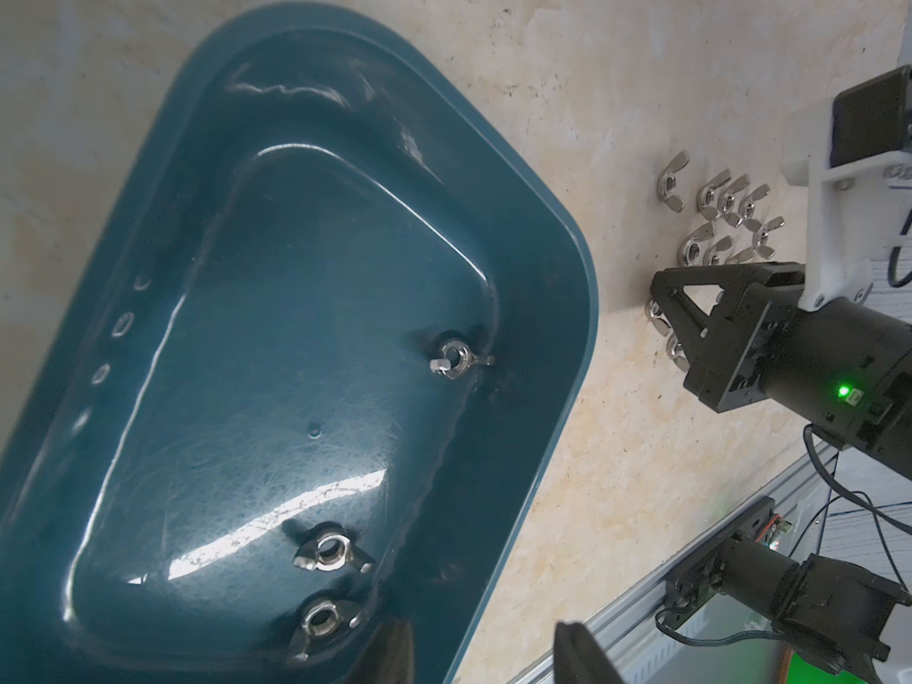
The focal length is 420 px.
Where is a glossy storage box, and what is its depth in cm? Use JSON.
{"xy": [312, 291], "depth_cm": 17.9}
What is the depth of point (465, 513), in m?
0.212
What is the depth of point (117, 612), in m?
0.167
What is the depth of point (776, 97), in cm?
33.3
